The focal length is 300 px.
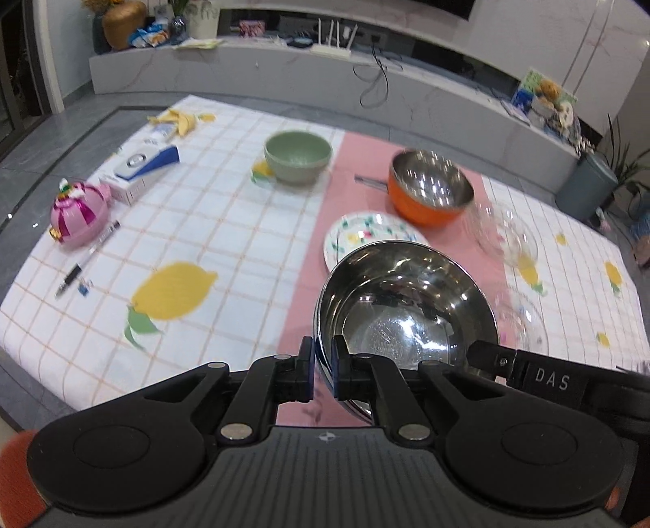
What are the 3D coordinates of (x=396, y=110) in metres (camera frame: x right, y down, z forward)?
(0.345, -0.778, 1.298)

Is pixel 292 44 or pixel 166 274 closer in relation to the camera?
pixel 166 274

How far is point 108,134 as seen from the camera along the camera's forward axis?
1.093 meters

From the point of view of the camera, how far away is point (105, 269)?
296mm

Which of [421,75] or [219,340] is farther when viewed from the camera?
[421,75]

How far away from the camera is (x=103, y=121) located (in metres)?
1.165

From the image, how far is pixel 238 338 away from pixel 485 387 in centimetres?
24.7

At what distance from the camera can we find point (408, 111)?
1.290m

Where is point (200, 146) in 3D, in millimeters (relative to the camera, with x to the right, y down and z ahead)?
(-210, -209, 448)

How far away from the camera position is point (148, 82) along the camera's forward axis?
1.312 meters

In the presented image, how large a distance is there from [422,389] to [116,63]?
2.165m

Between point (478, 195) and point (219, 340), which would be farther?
point (478, 195)

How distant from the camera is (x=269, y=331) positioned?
0.292 metres

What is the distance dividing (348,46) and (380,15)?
0.247 metres

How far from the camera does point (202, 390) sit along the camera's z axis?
7.5 cm

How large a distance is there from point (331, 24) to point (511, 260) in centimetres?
144.0

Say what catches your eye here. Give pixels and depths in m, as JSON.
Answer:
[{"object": "shiny round steel bowl", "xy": [406, 303], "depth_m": 0.198}]

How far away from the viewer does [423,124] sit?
1.325 meters
